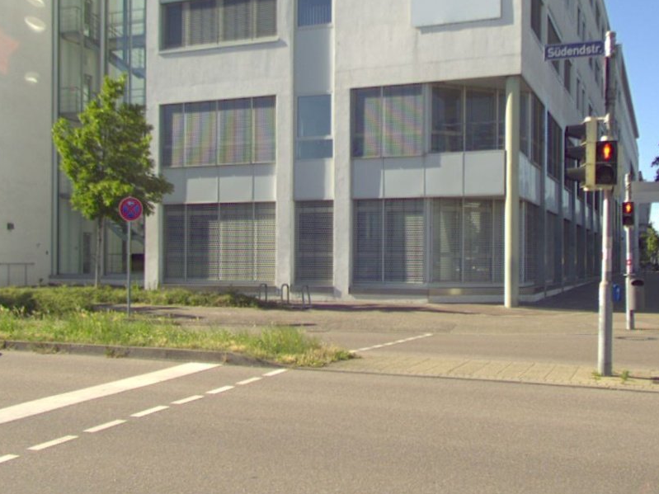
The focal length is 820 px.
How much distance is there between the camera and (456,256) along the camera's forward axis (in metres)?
26.2

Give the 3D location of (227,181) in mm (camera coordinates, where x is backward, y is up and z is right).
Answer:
(-28321, 2182, -3506)

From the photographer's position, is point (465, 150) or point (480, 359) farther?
point (465, 150)

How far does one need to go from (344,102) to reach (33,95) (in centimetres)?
1607

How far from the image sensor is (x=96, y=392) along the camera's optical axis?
9.15 metres

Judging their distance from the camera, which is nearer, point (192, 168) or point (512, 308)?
point (512, 308)

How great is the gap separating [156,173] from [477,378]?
21127mm

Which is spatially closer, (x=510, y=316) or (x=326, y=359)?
(x=326, y=359)

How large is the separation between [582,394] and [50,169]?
3164 centimetres

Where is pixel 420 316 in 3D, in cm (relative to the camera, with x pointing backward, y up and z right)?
(-2198, -180, 242)

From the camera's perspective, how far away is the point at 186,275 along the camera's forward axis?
95.3 ft

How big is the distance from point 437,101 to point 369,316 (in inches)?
428

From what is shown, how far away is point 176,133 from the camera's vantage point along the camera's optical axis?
29012 millimetres

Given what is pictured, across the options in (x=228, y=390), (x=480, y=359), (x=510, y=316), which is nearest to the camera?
(x=228, y=390)

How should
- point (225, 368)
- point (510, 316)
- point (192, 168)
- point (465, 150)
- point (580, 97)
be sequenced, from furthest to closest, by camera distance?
point (580, 97), point (192, 168), point (465, 150), point (510, 316), point (225, 368)

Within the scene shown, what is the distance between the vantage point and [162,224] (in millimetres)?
29409

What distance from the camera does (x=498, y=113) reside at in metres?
26.7

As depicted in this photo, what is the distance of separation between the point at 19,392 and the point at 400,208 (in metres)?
18.2

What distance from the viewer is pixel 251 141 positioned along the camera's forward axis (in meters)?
28.0

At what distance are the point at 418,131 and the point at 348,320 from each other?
7.81 metres

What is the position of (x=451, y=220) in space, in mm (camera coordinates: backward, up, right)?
(-26141, 807, 3870)

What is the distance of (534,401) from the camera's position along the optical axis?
28.8 feet

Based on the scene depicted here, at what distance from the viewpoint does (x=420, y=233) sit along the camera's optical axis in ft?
85.8
